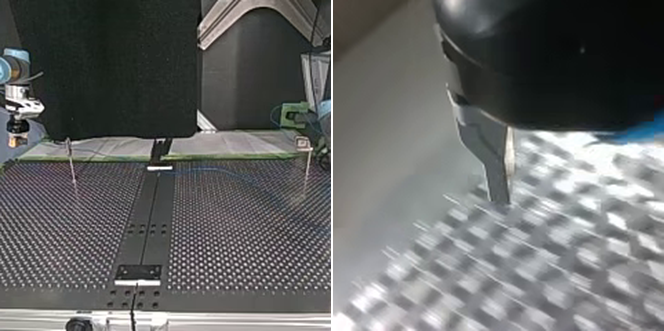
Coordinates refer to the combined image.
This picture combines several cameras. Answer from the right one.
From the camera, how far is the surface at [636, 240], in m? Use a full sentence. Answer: Measured from the camera, the surface at [636, 240] is 0.195 m away.
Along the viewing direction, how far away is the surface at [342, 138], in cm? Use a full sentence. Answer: The estimated depth of the surface at [342, 138] from the camera is 186.2 cm.
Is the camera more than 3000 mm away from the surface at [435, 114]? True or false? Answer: False
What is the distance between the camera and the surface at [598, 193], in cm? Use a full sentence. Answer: The distance between the lens and the surface at [598, 193] is 22.0 cm.
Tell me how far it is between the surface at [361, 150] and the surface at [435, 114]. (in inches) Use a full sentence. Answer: Taking depth into account, the surface at [361, 150] and the surface at [435, 114] are 11.0 in apart.
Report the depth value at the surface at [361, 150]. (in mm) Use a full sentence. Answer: From the lens, the surface at [361, 150] is about 1740 mm away.
